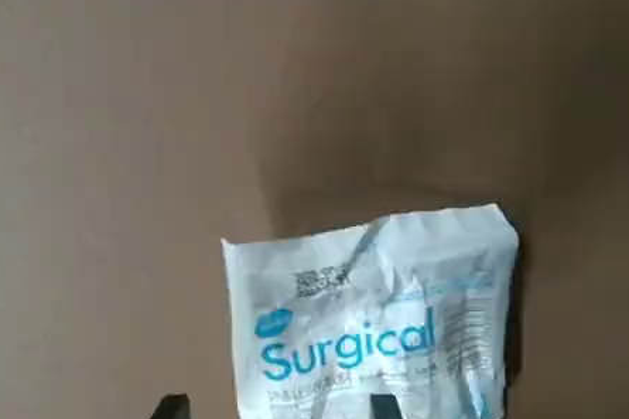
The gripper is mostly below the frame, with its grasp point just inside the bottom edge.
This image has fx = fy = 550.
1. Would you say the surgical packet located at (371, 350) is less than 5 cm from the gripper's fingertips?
Yes
